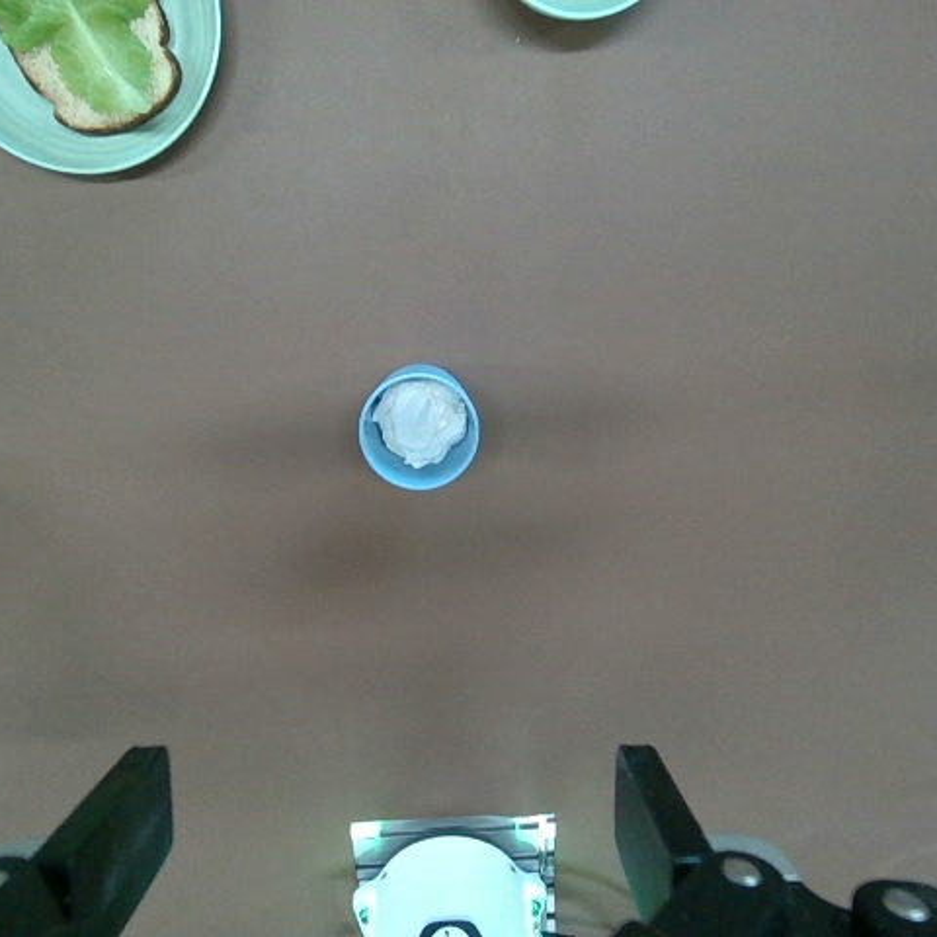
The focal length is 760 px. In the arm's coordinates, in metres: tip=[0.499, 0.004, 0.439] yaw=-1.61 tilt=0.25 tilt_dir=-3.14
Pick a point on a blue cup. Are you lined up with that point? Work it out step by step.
Blue cup: pixel (418, 479)
Where the gripper would land: (421, 382)
Offset right in the picture ≈ -0.003 m
Offset up in the picture ≈ -0.062 m
Picture right, in the arm's axes = (cos(yaw), sin(yaw)) = (cos(-1.61), sin(-1.61)) = (-0.039, -0.999)
Picture up, in the arm's axes = (-sin(yaw), cos(yaw)) = (0.999, -0.039)
Move = offset right × picture right + offset up × picture up = -0.003 × (-0.039, -0.999) + (-0.062) × (0.999, -0.039) = (-0.062, 0.005) m
Target = tip + move = (0.499, 0.004) + (-0.062, 0.005) = (0.437, 0.009) m
Length of the move = √((-0.062)² + 0.005²) = 0.062 m
Lined up (within 0.02 m)? 0.062 ≥ 0.02, so no
